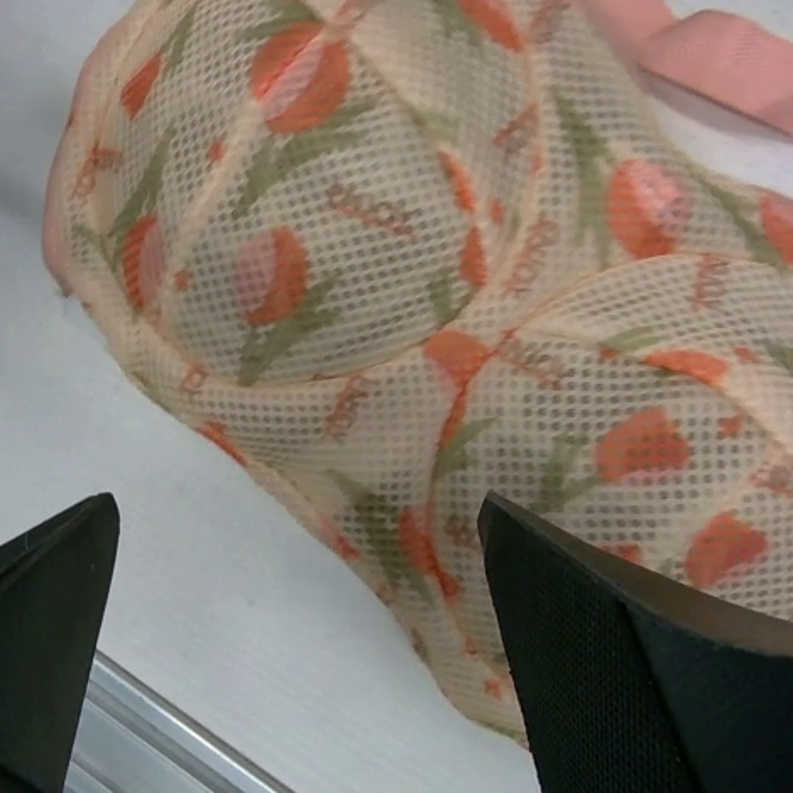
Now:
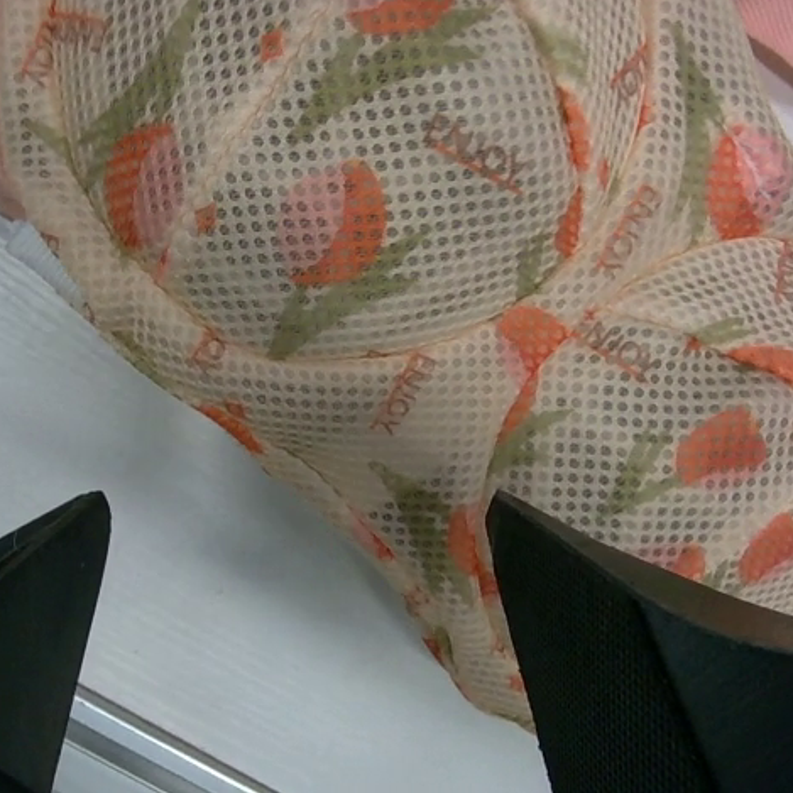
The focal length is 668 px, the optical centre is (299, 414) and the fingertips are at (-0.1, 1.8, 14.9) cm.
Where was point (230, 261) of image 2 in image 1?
[201, 310]
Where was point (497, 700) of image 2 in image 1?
[478, 707]
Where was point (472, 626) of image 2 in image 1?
[436, 625]
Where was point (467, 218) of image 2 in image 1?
[373, 260]
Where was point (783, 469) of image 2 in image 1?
[713, 467]
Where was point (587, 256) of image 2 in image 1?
[496, 283]
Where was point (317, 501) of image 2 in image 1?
[292, 506]
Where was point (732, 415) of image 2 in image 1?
[646, 415]
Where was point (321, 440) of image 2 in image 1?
[284, 451]
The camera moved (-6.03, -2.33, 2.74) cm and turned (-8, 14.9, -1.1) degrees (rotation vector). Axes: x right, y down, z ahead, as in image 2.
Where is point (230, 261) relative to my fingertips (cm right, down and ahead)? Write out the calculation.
Same point in image 1: (201, 310)
Lens distortion: small
With the camera's turn undone = (201, 310) rotated by (8, -14.9, 1.1) degrees = (8, 195)
Shift in x = 8 - 230 = -222 px
Pixels from centre = 8 - 299 = -291 px
Depth = (focal length · move right - pixels from centre · move ahead) / shift = (668 · (-6.03) - (-291) · 2.74) / (-222) = (-4028.04 - (-797.34)) / (-222) = -3230.7 / (-222) = 14.6 cm
Right of the camera = (x - centre x) · depth / focal length = (230 - 299) · 14.6 / 668 = -1.5 cm
Down from the camera = (y - centre y) · depth / focal length = (261 - 414) · 14.6 / 668 = -3.3 cm
From the fingertips = (right, down, depth) - fingertips = (-1.5, -3.3, 14.6) - (-0.1, 1.8, 14.9) = (-1.4, -5.1, -0.3) cm
Would the fingertips close on that exact spot? no
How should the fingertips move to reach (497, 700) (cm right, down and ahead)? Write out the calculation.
Same point in image 1: (478, 707)
Lens distortion: small
With the camera's turn undone = (478, 707) rotated by (8, -14.9, 1.1) degrees = (291, 595)
Shift in x = 291 - 497 = -206 px
Pixels from centre = 291 - 299 = -8 px
Depth = (focal length · move right - pixels from centre · move ahead) / shift = (668 · (-6.03) - (-8) · 2.74) / (-206) = (-4028.04 - (-21.92)) / (-206) = -4006.12 / (-206) = 19.4 cm
Right of the camera = (x - centre x) · depth / focal length = (497 - 299) · 19.4 / 668 = 5.8 cm
Down from the camera = (y - centre y) · depth / focal length = (700 - 414) · 19.4 / 668 = 8.3 cm
From the fingertips = (right, down, depth) - fingertips = (5.8, 8.3, 19.4) - (-0.1, 1.8, 14.9) = (5.9, 6.5, 4.5) cm
Would the fingertips close on that exact spot? no
